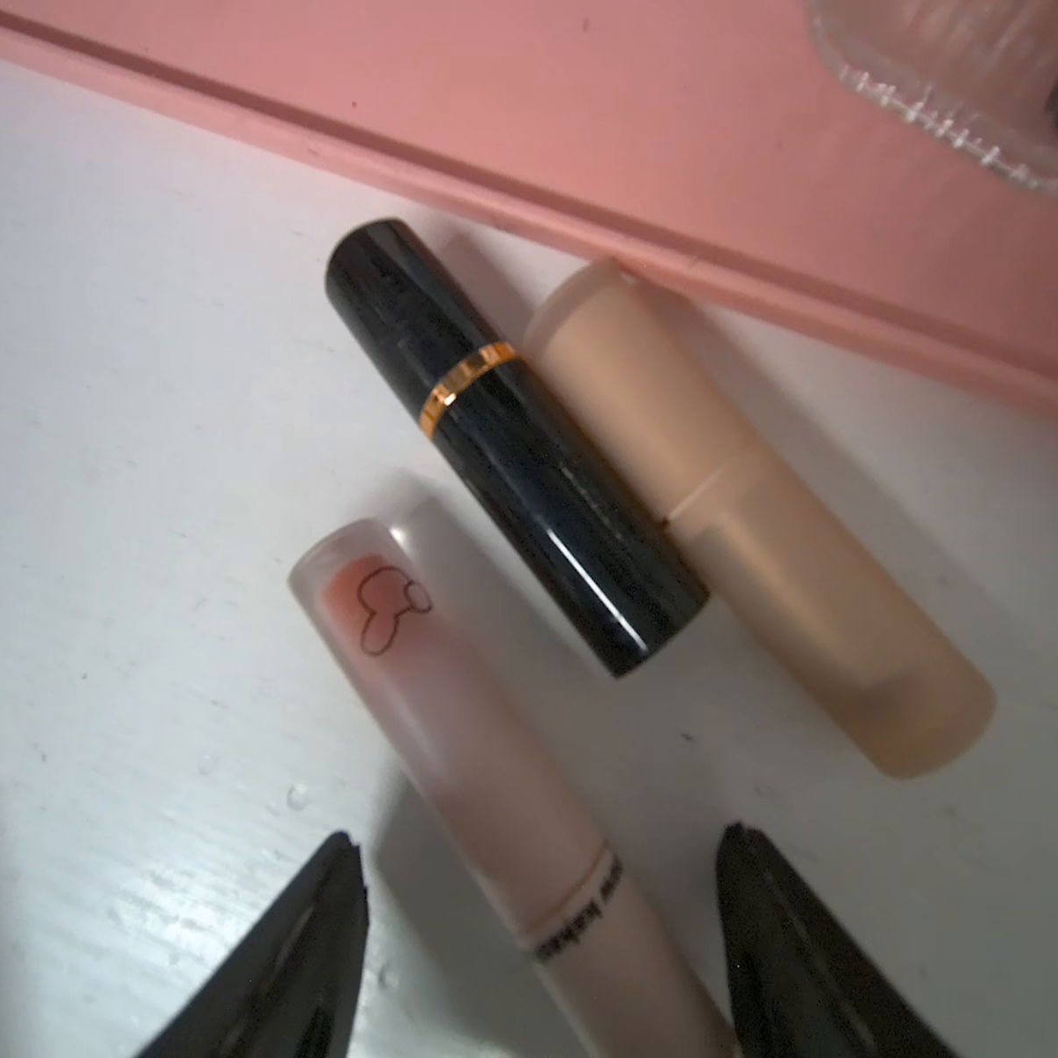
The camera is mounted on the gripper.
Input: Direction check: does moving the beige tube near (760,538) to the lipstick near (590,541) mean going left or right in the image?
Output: left
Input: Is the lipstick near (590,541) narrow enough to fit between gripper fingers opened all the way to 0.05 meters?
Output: yes
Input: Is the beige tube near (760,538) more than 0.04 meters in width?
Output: no
